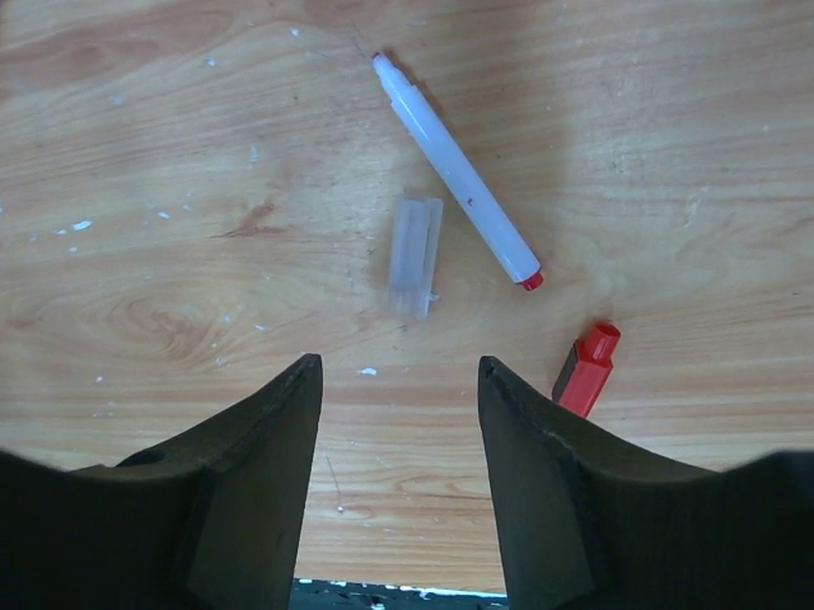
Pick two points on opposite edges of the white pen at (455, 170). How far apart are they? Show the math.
Physical size ≈ 8.3 cm
Edges: (375, 55), (536, 287)
Apparent size = √((536 - 375)² + (287 - 55)²) = 282 px
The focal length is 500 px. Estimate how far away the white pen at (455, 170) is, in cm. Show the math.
Depth = focal length × physical size / apparent size = 500 × 8.3 / 282 = 14.7 cm
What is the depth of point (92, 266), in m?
0.199
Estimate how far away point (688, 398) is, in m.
0.173
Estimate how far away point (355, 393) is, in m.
0.202
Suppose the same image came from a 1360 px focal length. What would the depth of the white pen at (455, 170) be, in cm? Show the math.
Depth = focal length × physical size / apparent size = 1360 × 8.3 / 282 = 40.0 cm
